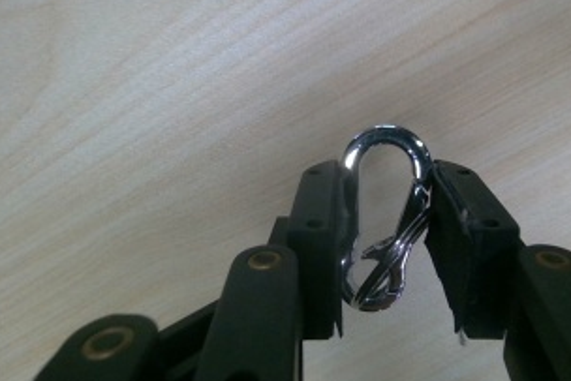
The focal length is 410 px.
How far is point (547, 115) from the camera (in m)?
0.136
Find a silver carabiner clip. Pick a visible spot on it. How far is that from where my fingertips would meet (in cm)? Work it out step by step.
Where the fingertips would meet: pixel (384, 192), depth ≈ 11.2 cm
Silver carabiner clip: pixel (372, 295), depth ≈ 9.3 cm
Ahead = object depth − fingertip depth = 9.3 − 11.2 = -1.9 cm
Right of the fingertips ≈ -0.5 cm
Down from the fingertips ≈ 2.2 cm
Straight-line distance = √(ahead² + right² + down²) = √((-1.9)² + (-0.5)² + 2.2²) = 2.9 cm
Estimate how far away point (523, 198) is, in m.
0.142
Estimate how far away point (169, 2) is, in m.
0.119
